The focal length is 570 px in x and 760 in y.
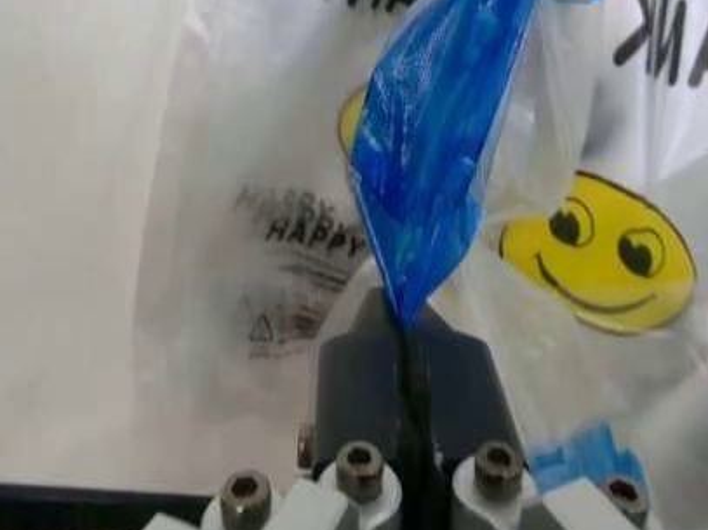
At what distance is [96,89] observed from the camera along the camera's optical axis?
343 millimetres

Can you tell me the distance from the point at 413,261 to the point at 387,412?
0.032 metres

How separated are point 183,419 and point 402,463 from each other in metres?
0.424

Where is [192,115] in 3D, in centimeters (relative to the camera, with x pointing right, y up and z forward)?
(-9.1, 6.3, 32.2)

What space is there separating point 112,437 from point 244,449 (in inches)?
4.56

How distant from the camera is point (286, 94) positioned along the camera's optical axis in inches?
13.36

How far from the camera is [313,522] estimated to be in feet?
0.249

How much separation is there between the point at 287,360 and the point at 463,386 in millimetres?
325

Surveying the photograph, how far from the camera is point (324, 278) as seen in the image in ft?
1.345

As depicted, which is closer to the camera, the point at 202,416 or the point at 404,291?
the point at 404,291

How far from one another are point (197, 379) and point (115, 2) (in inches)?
7.24

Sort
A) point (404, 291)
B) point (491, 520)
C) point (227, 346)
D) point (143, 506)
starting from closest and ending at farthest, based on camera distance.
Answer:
point (491, 520), point (404, 291), point (227, 346), point (143, 506)

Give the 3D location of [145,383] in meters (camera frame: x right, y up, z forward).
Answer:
(-0.169, -0.072, 0.452)

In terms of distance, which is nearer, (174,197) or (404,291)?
(404,291)

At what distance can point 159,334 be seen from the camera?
1.189 feet

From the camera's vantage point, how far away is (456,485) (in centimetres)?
9.0

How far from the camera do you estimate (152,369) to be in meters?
0.368

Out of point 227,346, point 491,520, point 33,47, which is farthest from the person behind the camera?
point 227,346

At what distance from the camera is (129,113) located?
1.163 feet

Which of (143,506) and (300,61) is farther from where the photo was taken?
(143,506)

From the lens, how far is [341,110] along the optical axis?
1.175 feet

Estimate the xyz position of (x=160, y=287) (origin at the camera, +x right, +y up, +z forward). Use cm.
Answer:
(-12.1, -1.1, 35.3)

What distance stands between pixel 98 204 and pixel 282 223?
0.123 m
